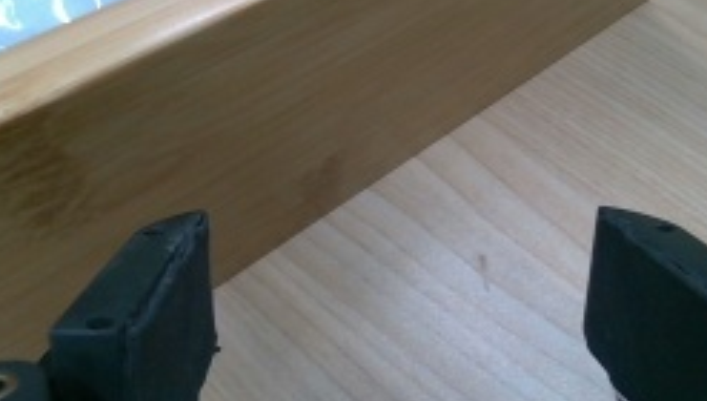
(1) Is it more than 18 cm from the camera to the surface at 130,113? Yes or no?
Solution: no
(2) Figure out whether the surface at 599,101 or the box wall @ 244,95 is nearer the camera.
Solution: box wall @ 244,95
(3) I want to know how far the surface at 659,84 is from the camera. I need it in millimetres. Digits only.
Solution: 195
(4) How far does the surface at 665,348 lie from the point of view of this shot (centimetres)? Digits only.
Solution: 7.5
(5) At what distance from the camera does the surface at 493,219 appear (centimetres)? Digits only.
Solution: 16.4
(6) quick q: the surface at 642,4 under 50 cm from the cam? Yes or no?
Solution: yes
